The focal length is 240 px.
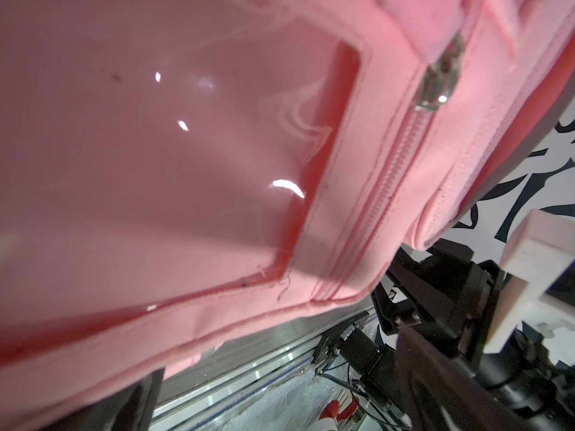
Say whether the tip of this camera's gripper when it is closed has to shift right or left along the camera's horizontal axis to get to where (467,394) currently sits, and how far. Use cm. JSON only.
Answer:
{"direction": "right", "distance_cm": 5.2}

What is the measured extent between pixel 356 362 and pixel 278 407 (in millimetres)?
160

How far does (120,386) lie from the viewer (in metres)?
0.070

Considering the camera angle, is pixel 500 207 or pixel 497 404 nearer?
pixel 497 404

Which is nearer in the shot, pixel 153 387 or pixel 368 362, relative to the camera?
pixel 153 387

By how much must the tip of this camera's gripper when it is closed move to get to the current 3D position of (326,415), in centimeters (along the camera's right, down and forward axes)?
(11.2, 48.0, 61.0)

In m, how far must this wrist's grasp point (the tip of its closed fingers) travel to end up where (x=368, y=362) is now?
0.443

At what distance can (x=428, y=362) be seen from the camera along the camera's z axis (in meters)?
0.079

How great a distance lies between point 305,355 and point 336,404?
17.45 inches

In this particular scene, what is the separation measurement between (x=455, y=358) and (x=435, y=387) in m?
0.124

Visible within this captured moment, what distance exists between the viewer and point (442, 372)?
0.074m

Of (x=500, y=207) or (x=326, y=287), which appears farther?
(x=500, y=207)

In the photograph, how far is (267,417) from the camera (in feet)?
1.359

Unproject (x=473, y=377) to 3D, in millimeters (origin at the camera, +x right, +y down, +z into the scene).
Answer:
(136, 111, 188)

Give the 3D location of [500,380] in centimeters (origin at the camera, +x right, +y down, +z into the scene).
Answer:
(15.0, 10.9, 18.2)

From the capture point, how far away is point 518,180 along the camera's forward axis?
1.991ft

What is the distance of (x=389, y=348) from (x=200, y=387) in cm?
36.4

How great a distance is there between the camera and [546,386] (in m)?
0.181

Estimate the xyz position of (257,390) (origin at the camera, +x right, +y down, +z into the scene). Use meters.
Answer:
(-0.042, 0.222, 0.336)

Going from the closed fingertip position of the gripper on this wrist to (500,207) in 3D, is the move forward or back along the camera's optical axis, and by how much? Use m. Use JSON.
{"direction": "forward", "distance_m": 0.528}

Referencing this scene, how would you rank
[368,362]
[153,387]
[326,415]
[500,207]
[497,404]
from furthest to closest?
[326,415] > [500,207] > [368,362] > [153,387] > [497,404]

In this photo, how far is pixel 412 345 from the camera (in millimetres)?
87

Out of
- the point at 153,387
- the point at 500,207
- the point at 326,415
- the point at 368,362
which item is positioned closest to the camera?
the point at 153,387

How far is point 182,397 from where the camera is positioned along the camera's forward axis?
22.5cm

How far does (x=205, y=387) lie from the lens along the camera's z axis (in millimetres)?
243

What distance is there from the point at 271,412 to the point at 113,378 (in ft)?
1.453
